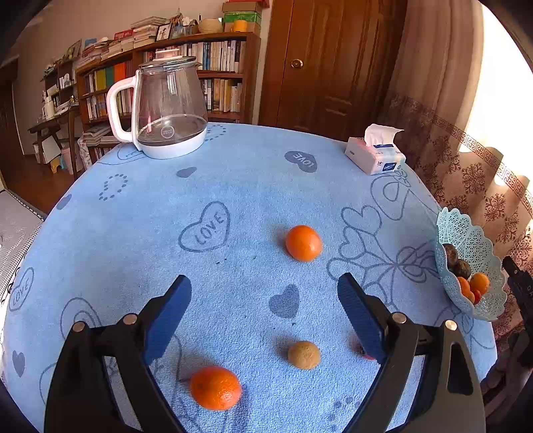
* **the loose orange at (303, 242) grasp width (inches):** 1.7
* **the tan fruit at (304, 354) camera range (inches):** 5.3
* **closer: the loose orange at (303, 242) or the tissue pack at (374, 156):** loose orange
